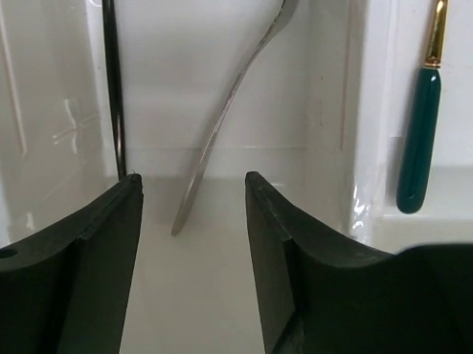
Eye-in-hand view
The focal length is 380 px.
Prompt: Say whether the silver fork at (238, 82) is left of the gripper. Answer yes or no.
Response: no

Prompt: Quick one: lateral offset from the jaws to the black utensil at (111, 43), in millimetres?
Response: 47 millimetres left

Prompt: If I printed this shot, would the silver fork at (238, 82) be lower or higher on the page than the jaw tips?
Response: higher

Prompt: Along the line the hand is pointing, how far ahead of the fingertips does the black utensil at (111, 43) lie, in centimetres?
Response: 9.2 centimetres

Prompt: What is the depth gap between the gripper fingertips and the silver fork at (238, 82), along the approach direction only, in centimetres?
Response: 7.3 centimetres

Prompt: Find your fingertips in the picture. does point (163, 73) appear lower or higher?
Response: higher

